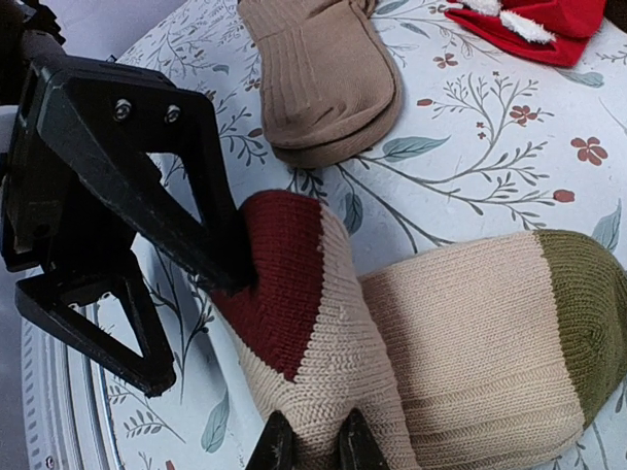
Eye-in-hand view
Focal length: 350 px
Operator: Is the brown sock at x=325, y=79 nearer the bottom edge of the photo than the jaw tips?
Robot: No.
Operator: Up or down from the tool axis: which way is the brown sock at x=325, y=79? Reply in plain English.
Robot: In the gripper's frame, the vertical direction toward the brown sock at x=325, y=79 is up.
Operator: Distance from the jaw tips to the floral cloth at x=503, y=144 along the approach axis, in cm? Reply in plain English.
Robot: The along-axis distance from the fingertips to the floral cloth at x=503, y=144 works out to 7.8 cm.
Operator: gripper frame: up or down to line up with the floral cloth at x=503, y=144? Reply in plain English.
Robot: For pointing at the floral cloth at x=503, y=144, the required vertical shift in the tool frame is up.
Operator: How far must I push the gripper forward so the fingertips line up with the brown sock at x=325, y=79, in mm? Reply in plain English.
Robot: For the fingertips to be even with the brown sock at x=325, y=79, the arm must advance 147 mm.
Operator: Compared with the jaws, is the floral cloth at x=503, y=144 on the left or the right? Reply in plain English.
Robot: Relative to the end effector, the floral cloth at x=503, y=144 falls on the right.
